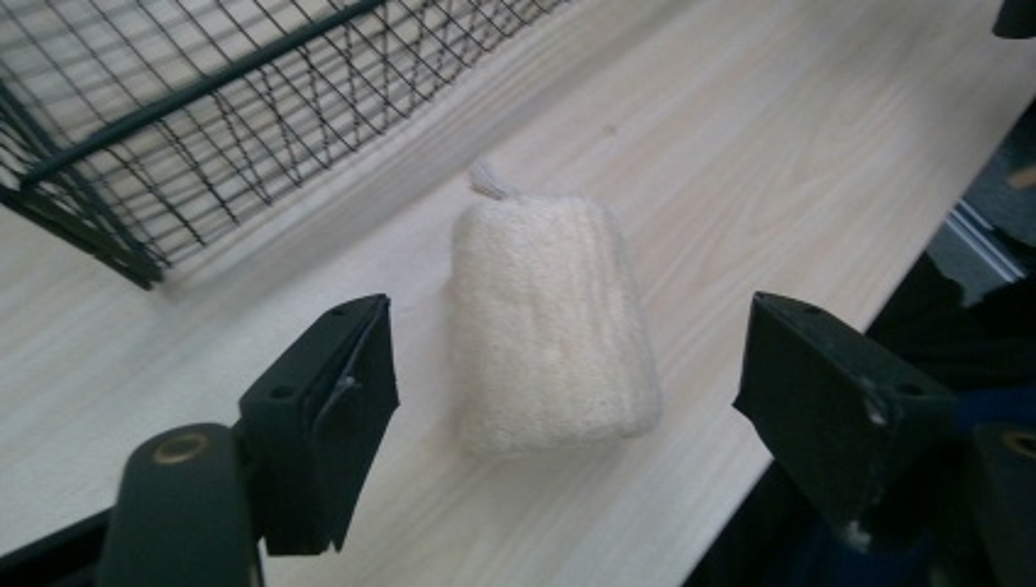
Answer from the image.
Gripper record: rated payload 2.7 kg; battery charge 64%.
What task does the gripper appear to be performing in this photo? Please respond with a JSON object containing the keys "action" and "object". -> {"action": "pick up", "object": "cream-coloured textured sponge"}
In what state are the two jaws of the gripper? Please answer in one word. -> Open
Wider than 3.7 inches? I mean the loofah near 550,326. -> no
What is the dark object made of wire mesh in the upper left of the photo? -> It is a wire basket.
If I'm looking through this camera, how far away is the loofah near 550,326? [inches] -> The z-distance from the camera to the loofah near 550,326 is 6.0 inches.
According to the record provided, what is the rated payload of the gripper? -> The rated payload of the gripper is 2.7 kg.
